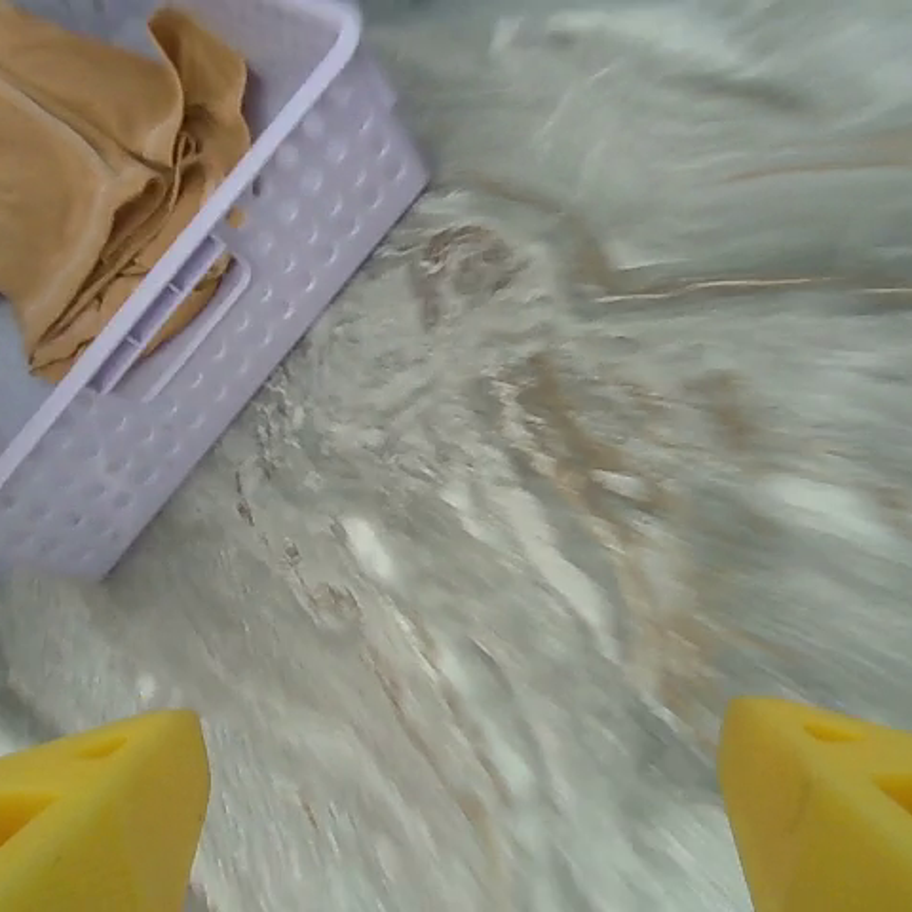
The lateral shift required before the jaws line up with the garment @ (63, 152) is 197 mm to the left.
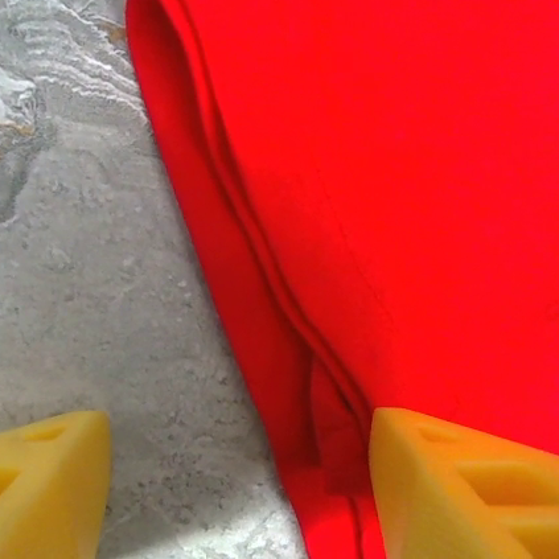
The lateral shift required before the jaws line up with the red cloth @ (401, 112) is 32 mm to the right.
